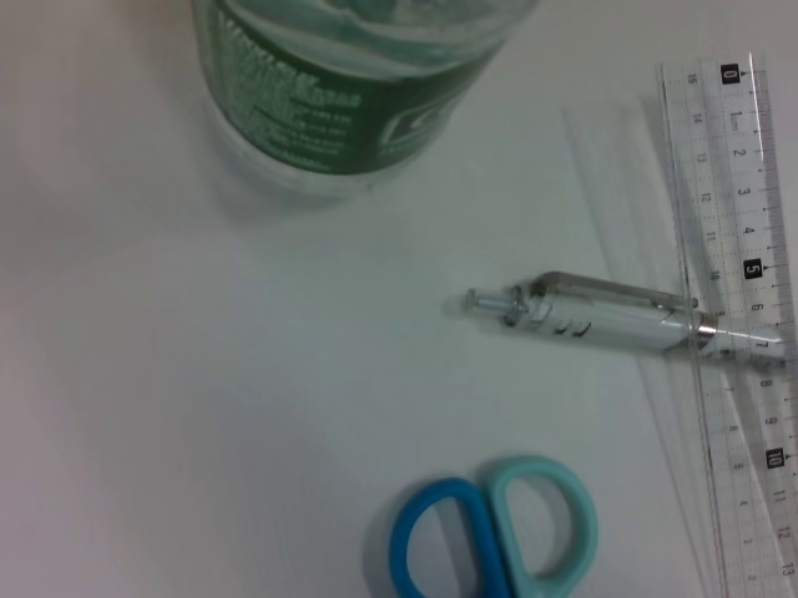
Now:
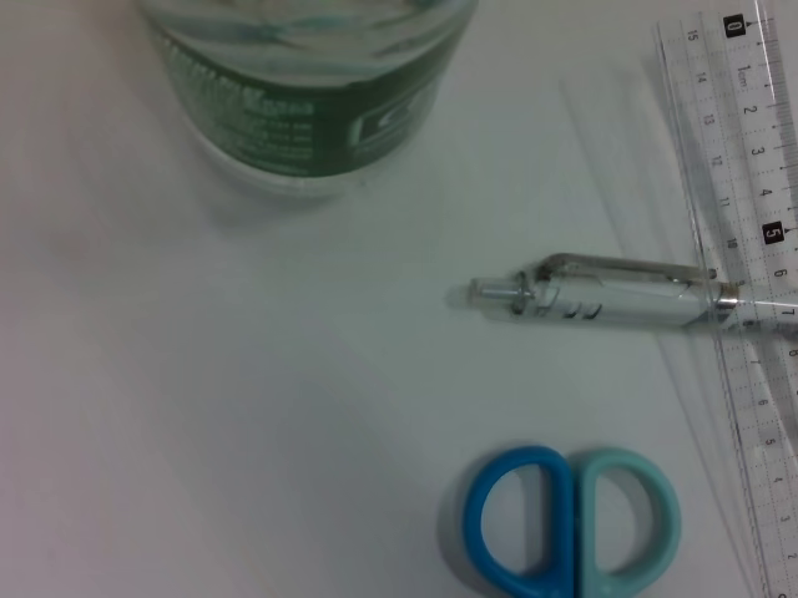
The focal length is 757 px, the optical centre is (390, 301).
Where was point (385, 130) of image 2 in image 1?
[414, 132]
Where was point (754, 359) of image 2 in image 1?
[728, 387]
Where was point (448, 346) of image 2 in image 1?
[442, 353]
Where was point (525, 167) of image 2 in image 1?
[527, 187]
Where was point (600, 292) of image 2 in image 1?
[590, 311]
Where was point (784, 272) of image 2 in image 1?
[761, 306]
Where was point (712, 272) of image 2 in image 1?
[695, 301]
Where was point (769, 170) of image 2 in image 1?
[753, 210]
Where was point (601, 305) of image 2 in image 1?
[590, 324]
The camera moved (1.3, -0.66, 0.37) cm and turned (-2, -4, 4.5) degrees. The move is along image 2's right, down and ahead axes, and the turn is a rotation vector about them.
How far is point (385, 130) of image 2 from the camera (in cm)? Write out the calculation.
Match in image 1: (414, 132)
Lens distortion: small
With the camera's turn undone = (414, 132) rotated by (2, 4, -4.5) degrees = (453, 100)
Parallax in x = 453 − 385 = 68 px
Pixels from centre = 453 − 390 = 63 px
Depth = (focal length × move right − pixels from centre × move ahead) / parallax = (757 × 1.3 − 63 × 0.37) / 68 = (984.1 − 23.31) / 68 = 960.79 / 68 = 14.1 cm
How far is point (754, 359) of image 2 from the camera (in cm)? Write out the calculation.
Match in image 1: (728, 387)
Lens distortion: small
With the camera's turn undone = (728, 387) rotated by (2, 4, -4.5) degrees = (797, 333)
Parallax in x = 797 − 754 = 43 px
Pixels from centre = 797 − 390 = 407 px
Depth = (focal length × move right − pixels from centre × move ahead) / parallax = (757 × 1.3 − 407 × 0.37) / 43 = (984.1 − 150.59) / 43 = 833.51 / 43 = 19.4 cm
